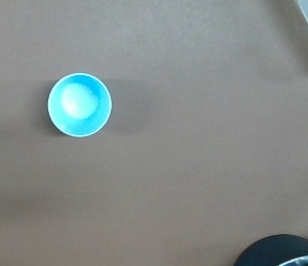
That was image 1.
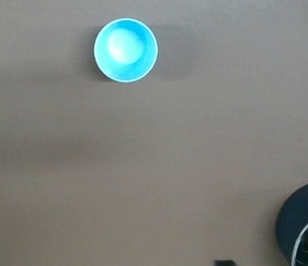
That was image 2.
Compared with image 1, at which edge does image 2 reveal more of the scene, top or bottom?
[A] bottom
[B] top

[A] bottom

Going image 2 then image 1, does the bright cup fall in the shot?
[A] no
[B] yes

[B] yes

